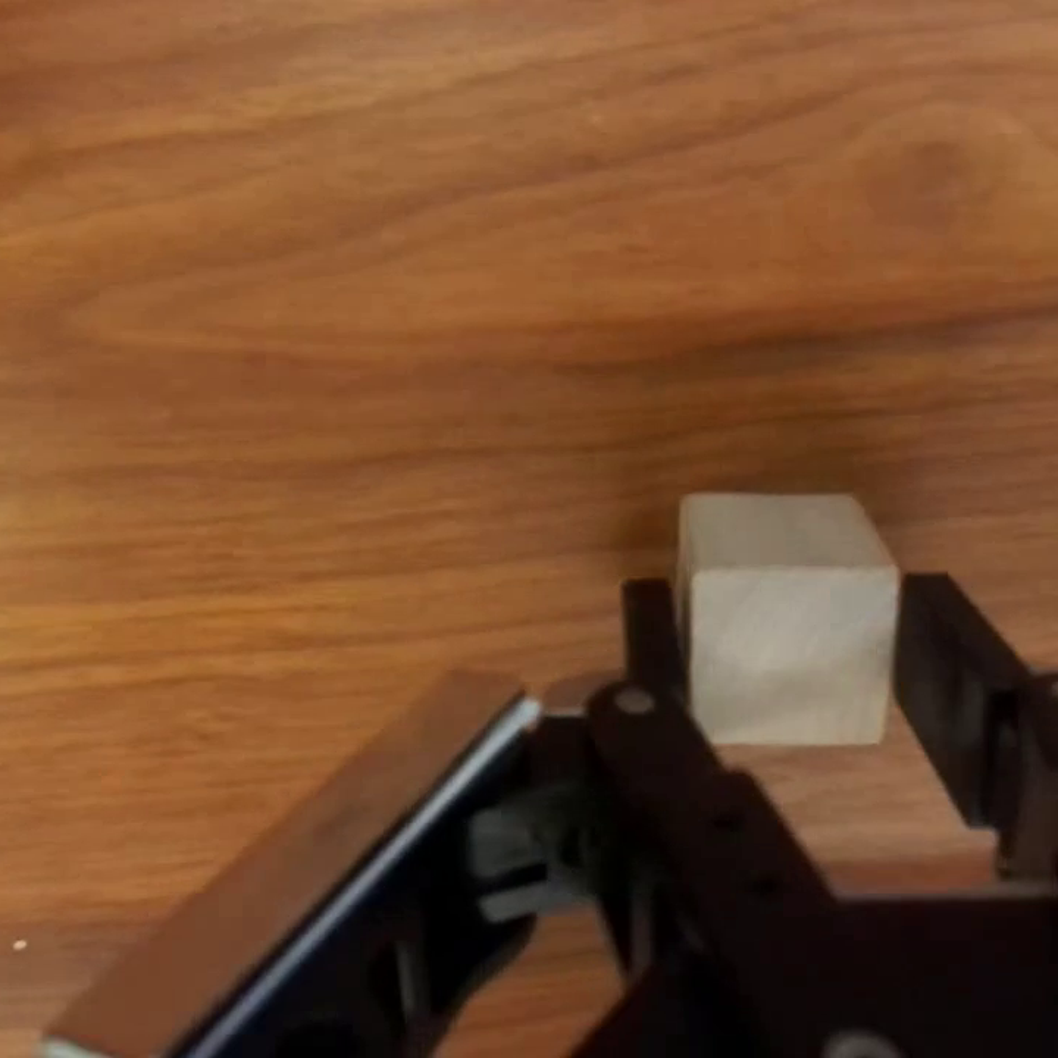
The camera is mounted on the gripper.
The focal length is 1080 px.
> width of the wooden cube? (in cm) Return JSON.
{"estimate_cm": 3.0}
